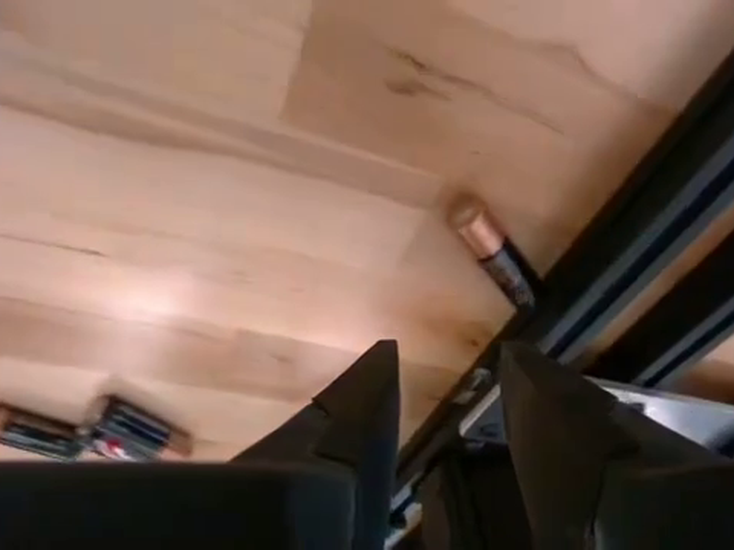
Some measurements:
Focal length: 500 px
Looking down the gripper's axis, the fingertips are behind the copper-topped battery at (490, 249) by 6.5 cm.
Horizontally, the black frame rail at (696, 225) is offset from the gripper to the right.
Compared with the jaws, the copper-topped battery at (490, 249) is off to the right.
On the wrist cam picture, the black frame rail at (696, 225) is away from where the fingers aim, vertically, by 1.8 cm up.
Depth-wise, along the approach, the black frame rail at (696, 225) lies in front of the fingers by 5.6 cm.
To line the gripper up with the copper-topped battery at (490, 249) in its own frame, it must move 0.7 cm up.
